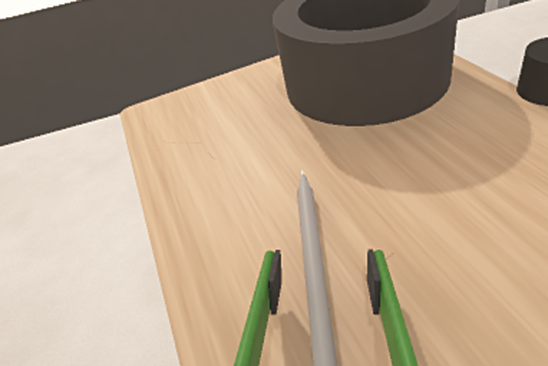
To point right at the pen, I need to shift 0.0 inches left and 0.6 inches down.
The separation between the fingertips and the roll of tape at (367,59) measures 4.4 inches.
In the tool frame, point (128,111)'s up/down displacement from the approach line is 1.4 inches up.
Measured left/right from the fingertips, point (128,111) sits 5.4 inches left.
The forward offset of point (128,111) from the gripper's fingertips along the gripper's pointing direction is 6.0 inches.
